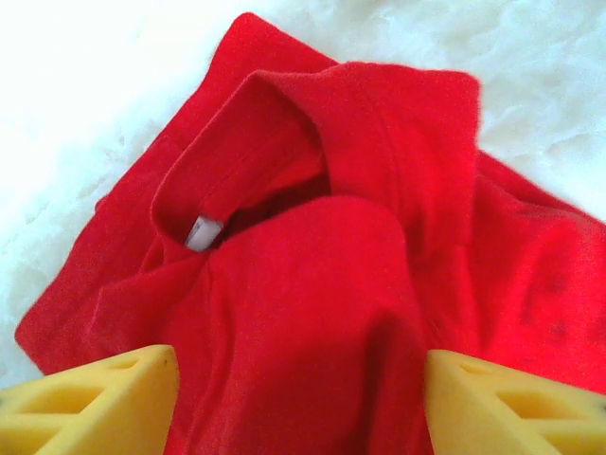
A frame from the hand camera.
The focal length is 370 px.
how far do I still have to push forward to be even with the red cloth at column 380, row 244
In centimeters, please. Number only. 1.2
sideways + vertical offset from gripper axis to the red cloth at column 380, row 244
In centimeters, please. right by 2.0, up by 2.9
